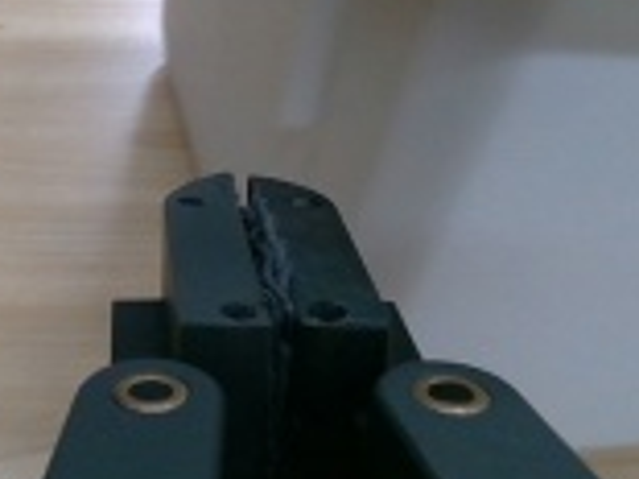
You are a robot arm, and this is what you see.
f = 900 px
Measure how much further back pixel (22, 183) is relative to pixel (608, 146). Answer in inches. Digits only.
3.8
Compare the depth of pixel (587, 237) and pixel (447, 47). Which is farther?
pixel (587, 237)
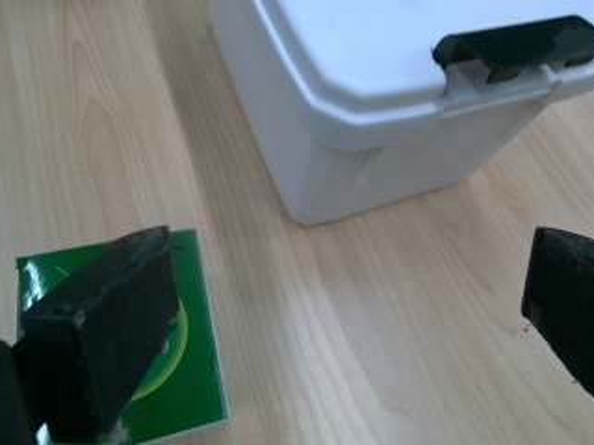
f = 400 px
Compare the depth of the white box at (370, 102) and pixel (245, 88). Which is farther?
pixel (245, 88)
